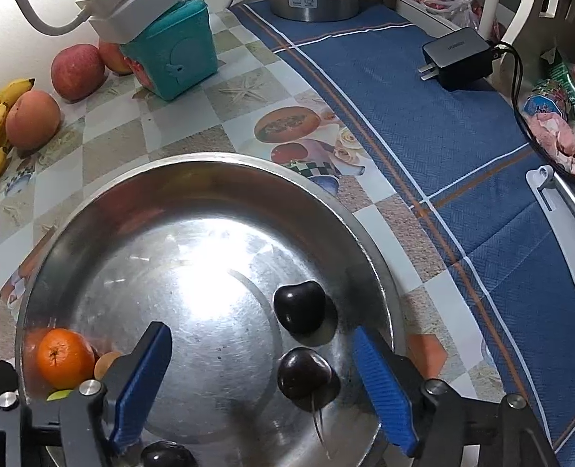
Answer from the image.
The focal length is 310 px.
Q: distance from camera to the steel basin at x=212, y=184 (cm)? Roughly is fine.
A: 19 centimetres
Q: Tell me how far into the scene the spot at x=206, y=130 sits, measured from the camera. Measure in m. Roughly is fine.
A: 0.24 metres
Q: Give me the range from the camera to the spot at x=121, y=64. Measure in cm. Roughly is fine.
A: 28 centimetres
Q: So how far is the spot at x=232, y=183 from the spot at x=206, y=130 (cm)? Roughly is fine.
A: 8 centimetres
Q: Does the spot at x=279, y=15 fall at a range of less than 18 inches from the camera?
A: Yes
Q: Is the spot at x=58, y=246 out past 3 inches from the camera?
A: Yes
